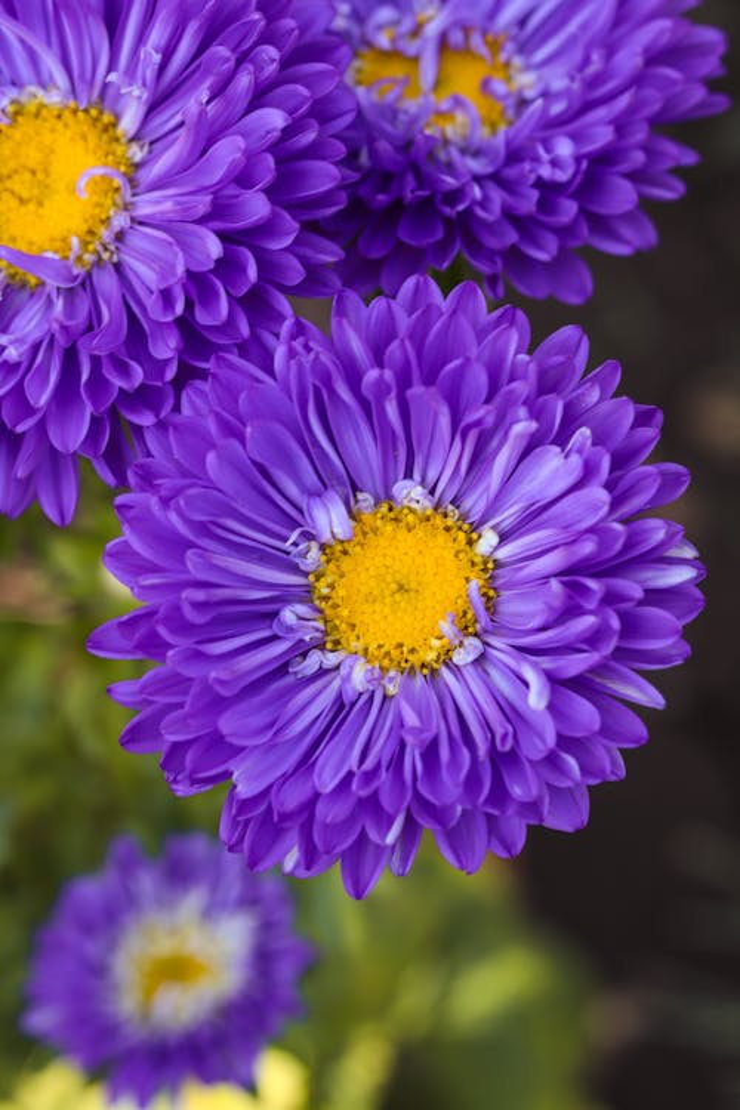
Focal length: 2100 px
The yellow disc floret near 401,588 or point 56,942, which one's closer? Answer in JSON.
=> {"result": "yellow disc floret near 401,588"}
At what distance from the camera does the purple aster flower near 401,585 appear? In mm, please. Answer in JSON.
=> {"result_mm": 241}
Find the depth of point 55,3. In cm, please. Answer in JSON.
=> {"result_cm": 23.4}
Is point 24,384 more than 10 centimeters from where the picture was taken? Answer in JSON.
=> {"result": true}
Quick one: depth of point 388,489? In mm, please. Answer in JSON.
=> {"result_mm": 241}
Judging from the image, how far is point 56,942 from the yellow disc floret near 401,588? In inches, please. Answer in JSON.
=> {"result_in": 4.3}
